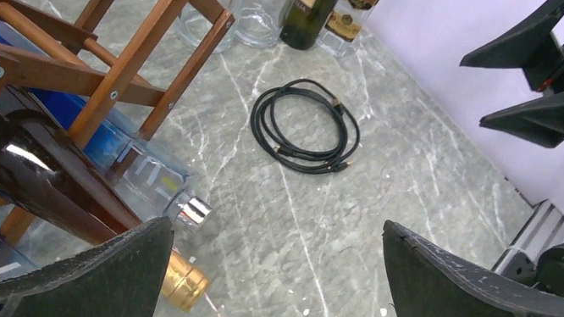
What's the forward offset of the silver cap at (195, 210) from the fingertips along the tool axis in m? 0.115
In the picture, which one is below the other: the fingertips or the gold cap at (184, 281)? the gold cap at (184, 281)
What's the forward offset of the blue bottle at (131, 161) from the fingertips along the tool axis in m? 0.138
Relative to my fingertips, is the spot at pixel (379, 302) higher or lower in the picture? lower
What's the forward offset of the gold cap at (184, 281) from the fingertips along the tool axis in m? 0.023
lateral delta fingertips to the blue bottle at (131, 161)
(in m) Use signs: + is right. -0.137
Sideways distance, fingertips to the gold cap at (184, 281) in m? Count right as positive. -0.066
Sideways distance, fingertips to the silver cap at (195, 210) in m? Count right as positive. -0.084
